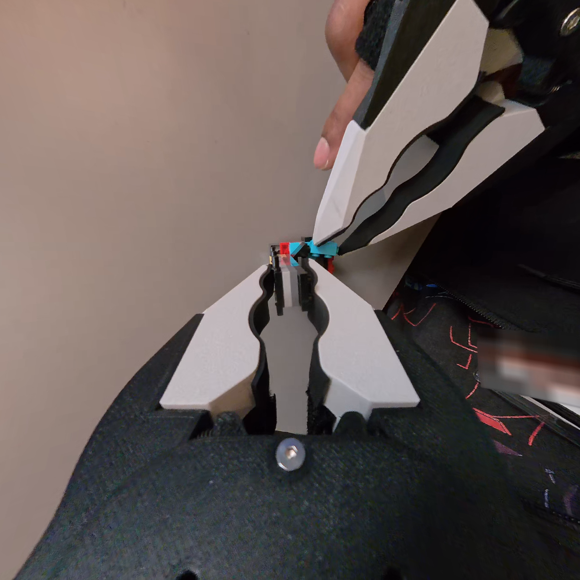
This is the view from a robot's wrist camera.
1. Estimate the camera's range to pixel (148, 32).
14.6 centimeters
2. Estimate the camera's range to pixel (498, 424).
16.5 centimeters
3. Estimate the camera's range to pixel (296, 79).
16.7 centimeters
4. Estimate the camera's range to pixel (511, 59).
10.2 centimeters
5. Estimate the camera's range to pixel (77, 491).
4.9 centimeters
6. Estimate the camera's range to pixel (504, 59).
10.1 centimeters
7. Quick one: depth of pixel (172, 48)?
15.0 centimeters
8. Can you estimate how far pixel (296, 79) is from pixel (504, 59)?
11.8 centimeters
